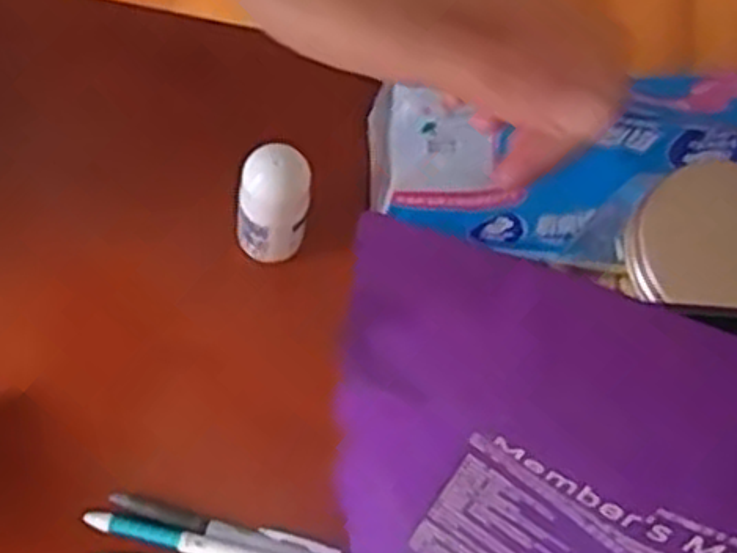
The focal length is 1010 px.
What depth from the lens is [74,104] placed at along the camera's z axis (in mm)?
649

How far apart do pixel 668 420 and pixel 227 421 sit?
1.120ft

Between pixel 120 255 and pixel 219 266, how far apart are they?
0.207ft

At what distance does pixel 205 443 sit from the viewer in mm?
578

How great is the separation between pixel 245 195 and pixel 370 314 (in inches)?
10.02

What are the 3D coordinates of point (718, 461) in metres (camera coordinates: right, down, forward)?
(0.096, 0.050, 0.294)

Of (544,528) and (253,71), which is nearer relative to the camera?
(544,528)

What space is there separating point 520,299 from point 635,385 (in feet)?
0.134

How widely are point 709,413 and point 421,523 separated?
0.175 metres

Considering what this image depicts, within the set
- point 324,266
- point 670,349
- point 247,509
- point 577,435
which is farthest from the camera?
point 324,266

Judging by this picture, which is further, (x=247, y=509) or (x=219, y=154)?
(x=219, y=154)

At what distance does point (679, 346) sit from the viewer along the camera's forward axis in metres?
0.261

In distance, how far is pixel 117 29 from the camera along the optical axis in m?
0.662

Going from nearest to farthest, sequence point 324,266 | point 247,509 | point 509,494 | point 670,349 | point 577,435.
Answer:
point 670,349 < point 577,435 < point 509,494 < point 247,509 < point 324,266

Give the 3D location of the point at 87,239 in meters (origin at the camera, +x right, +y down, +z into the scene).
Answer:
(-0.178, -0.023, 0.625)

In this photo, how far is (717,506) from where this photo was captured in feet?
1.013

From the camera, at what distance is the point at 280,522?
56.2 centimetres

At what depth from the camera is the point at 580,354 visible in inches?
11.09

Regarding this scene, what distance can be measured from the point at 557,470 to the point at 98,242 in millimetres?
385

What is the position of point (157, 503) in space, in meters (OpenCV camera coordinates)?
(-0.117, 0.125, 0.558)

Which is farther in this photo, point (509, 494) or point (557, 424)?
point (509, 494)

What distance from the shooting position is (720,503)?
30.7 centimetres

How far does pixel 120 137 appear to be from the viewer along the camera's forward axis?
0.645 meters
